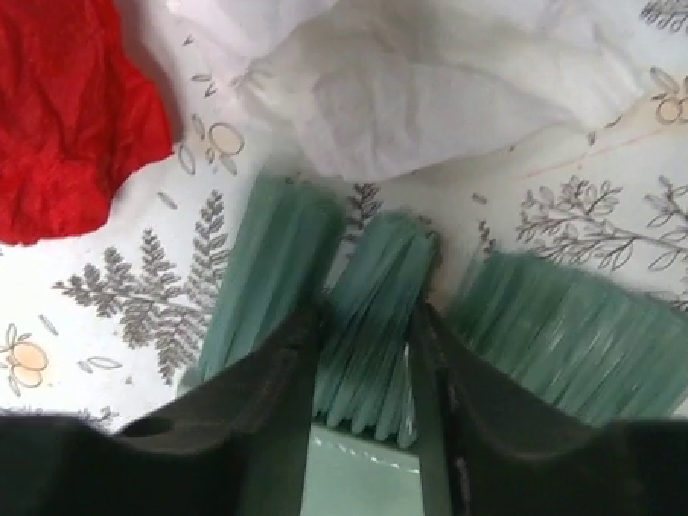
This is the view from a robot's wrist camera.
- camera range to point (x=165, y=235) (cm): 14.9
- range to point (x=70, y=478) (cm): 3.4
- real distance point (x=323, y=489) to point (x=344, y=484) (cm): 0.7
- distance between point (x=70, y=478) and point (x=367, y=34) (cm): 9.6
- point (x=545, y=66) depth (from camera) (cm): 11.7
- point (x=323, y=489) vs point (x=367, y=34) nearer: point (x=367, y=34)
